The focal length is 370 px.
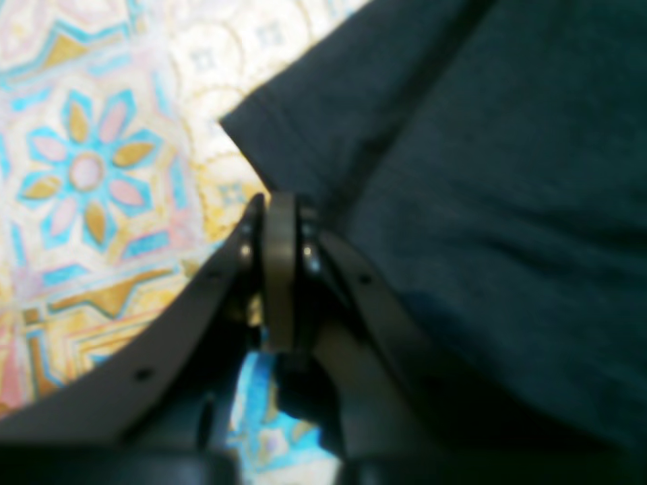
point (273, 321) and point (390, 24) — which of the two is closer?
point (273, 321)

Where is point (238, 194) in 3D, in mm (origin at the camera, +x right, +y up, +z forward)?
(-34, 19, 143)

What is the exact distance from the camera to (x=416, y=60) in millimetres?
141

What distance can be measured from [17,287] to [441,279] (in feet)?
0.572

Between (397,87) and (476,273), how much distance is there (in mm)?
74

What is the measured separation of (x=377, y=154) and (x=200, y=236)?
75 mm

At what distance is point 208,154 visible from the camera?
145mm

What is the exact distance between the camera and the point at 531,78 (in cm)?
13.8

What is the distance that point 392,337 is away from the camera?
0.067m

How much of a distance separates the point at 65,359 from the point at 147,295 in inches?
1.81

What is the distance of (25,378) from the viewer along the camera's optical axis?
145mm

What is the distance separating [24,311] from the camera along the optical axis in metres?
0.146

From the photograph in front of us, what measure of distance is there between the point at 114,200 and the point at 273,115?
7.4 cm

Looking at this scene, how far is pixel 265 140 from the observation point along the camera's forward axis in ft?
0.470

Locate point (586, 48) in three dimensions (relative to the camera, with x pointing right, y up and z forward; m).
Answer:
(0.091, 0.068, 0.137)

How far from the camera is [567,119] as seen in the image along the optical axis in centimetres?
13.7

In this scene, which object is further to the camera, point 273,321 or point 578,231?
point 578,231

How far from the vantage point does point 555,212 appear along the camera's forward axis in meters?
0.135

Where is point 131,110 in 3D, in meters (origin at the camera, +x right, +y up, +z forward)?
(-0.081, 0.055, 0.147)

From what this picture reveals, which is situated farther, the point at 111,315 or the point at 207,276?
the point at 111,315

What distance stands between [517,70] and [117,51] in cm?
15.8
